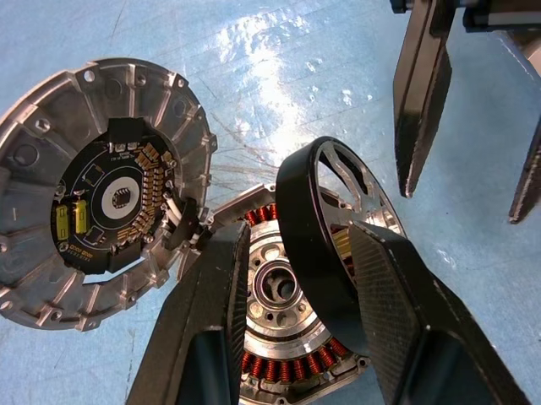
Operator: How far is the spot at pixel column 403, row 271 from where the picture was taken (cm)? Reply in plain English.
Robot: The spot at pixel column 403, row 271 has a depth from the camera of 7.2 cm.
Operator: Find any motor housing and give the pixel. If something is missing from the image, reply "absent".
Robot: column 282, row 359
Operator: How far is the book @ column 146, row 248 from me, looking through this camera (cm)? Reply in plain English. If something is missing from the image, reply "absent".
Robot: absent
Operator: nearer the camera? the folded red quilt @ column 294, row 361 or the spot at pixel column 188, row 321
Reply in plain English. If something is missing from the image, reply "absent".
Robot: absent
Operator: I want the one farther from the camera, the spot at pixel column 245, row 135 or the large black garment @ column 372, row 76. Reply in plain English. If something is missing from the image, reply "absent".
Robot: absent
